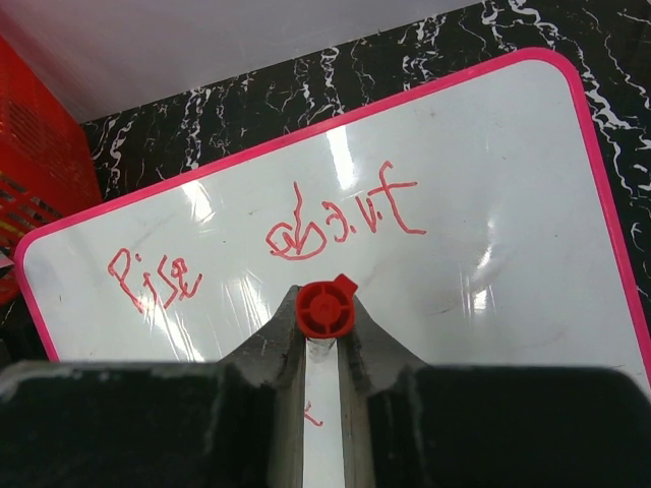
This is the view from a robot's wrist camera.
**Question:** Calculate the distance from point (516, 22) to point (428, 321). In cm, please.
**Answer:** 45.6

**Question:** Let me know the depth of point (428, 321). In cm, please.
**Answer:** 23.0

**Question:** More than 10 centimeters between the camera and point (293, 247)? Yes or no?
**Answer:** yes

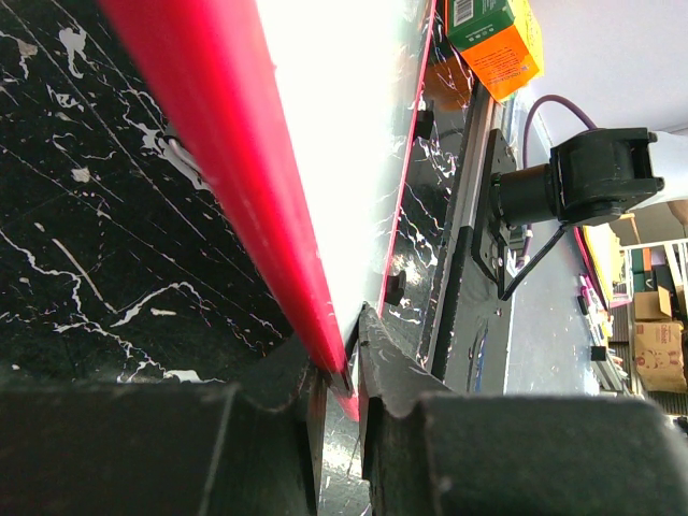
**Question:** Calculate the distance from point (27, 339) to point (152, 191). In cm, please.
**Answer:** 7.6

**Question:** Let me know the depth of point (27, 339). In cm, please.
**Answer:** 14.5

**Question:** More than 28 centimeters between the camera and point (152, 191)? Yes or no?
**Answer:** no

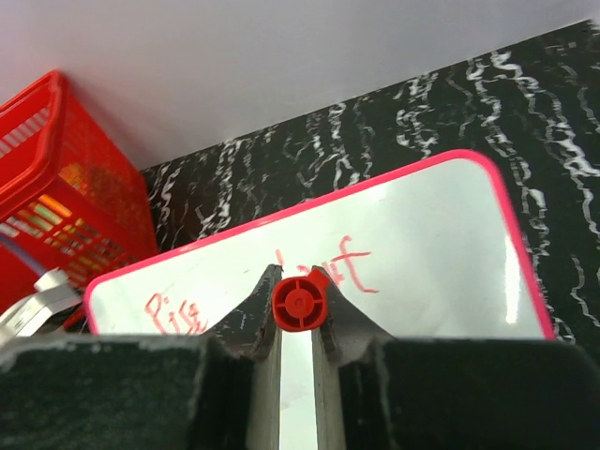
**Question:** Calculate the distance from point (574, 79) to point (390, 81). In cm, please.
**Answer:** 25.0

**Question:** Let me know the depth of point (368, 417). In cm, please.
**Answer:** 4.4

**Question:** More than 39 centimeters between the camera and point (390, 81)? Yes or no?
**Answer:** yes

